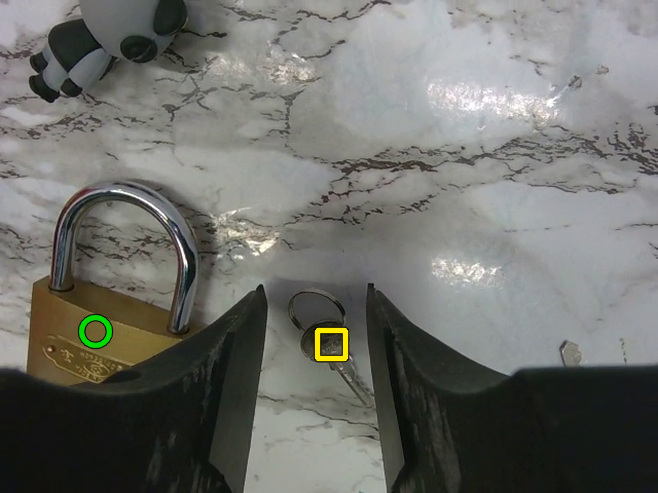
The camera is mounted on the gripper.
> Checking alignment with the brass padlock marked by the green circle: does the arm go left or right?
My answer: left.
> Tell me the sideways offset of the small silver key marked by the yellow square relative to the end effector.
Estimate: 0.6 centimeters right.
